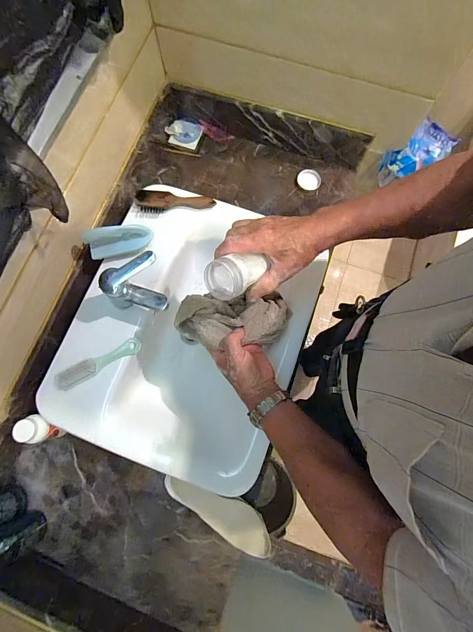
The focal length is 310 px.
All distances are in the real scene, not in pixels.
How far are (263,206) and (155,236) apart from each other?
285mm

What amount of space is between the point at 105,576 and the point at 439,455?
2.320 ft

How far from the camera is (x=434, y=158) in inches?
31.14

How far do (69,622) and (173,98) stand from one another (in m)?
1.097

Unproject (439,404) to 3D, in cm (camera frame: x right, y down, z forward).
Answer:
(15.1, 6.5, 23.4)

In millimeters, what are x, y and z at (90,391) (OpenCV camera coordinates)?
(-287, 147, 607)

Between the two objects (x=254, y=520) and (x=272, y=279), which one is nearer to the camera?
(x=272, y=279)

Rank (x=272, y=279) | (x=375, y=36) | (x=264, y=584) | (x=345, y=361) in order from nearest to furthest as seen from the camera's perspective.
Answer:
(x=345, y=361), (x=272, y=279), (x=375, y=36), (x=264, y=584)

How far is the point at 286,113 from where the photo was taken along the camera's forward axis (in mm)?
724

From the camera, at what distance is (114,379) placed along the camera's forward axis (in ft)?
2.094

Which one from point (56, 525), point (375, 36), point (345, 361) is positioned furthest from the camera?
point (56, 525)

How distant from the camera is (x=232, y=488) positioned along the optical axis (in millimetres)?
554

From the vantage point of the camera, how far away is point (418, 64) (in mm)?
568

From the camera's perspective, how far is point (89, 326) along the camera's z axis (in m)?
0.611

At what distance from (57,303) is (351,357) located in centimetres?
56.5

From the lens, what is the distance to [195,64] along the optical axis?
0.686m

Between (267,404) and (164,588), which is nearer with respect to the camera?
(267,404)

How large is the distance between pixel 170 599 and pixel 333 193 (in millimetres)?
950

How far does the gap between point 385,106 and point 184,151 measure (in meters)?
0.473

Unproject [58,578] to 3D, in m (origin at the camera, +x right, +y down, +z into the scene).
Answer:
(-0.346, 0.508, 0.599)

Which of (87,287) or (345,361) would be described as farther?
(87,287)

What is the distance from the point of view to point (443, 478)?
0.211 meters

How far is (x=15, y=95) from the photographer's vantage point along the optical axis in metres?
0.400
